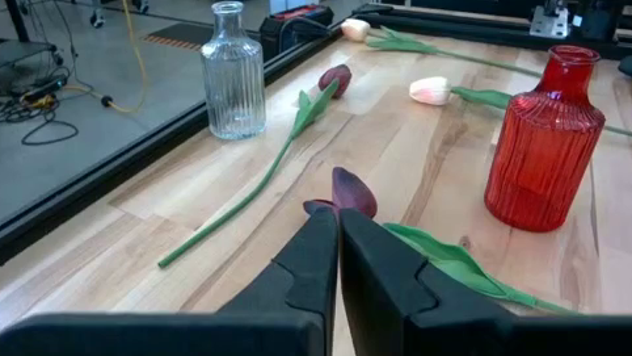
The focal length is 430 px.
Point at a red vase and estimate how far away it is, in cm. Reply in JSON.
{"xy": [552, 125], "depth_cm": 27.6}
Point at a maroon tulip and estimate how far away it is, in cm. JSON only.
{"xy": [340, 74], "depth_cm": 50.2}
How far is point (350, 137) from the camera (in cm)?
43.2
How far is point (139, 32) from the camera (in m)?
3.707
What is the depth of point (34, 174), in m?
1.916
